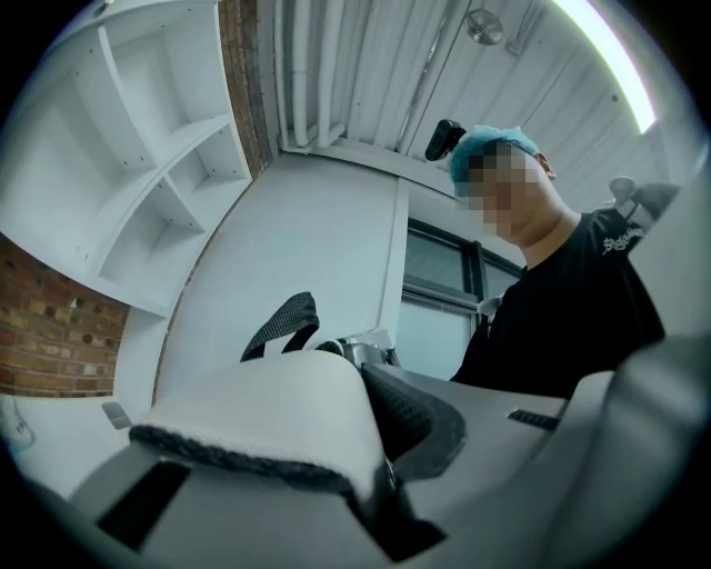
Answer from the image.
- Range to pixel <249, 302>?
- ~0.737 meters
- How far away does pixel <453, 335> sit from the point where this was shot?
- ~1.208 meters
- how far is pixel <240, 185> from pixel <314, 213> in real life
- ~0.489 meters
- Can you tell me which is farther away, pixel <362, 173> or pixel <314, 213>?
- pixel <362, 173>
- Identify whichever of pixel <398, 275> and pixel <443, 215> lies farther from the camera.
- pixel <443, 215>
- Could you estimate how far pixel <240, 185> is from the camera?
- ~0.583 meters
